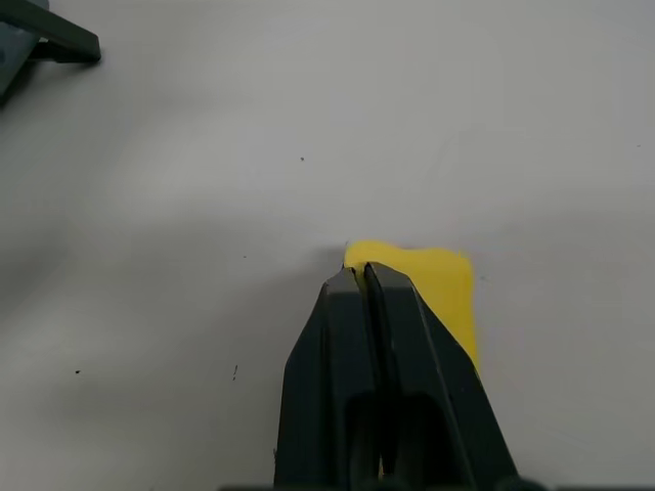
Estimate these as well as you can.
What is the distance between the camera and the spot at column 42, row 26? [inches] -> 5.8 inches
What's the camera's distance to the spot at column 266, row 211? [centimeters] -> 13.9 centimeters
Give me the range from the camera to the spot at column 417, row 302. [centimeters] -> 7.2 centimeters
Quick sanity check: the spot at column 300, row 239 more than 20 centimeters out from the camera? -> No
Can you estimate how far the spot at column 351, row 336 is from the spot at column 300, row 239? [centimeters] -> 7.0 centimeters
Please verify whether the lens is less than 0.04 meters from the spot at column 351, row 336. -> No
